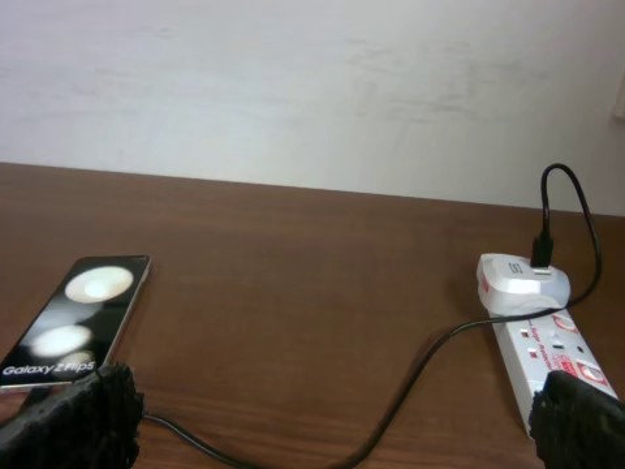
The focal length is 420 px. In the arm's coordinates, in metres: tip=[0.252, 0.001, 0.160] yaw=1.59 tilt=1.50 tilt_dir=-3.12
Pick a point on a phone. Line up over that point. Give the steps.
Phone: at (63, 347)
Where the gripper would land: below the picture
Offset right in the picture ≈ -0.203 m
Offset up in the picture ≈ 0.168 m
Picture right, in the arm's axes = (cos(yaw), sin(yaw)) = (cos(1.59), sin(1.59)) = (-0.019, 1.000)
Picture up, in the arm's axes = (-sin(yaw), cos(yaw)) = (-1.000, -0.019)
Move = offset right × picture right + offset up × picture up = -0.203 × (-0.019, 1.000) + 0.168 × (-1.000, -0.019) = (-0.164, -0.206) m
Target = tip + move = (0.252, 0.001) + (-0.164, -0.206) = (0.088, -0.205) m
Length of the move = √((-0.164)² + (-0.206)²) = 0.263 m
Lined up before the move (within 0.02 m)? 0.263 ≥ 0.02, so no
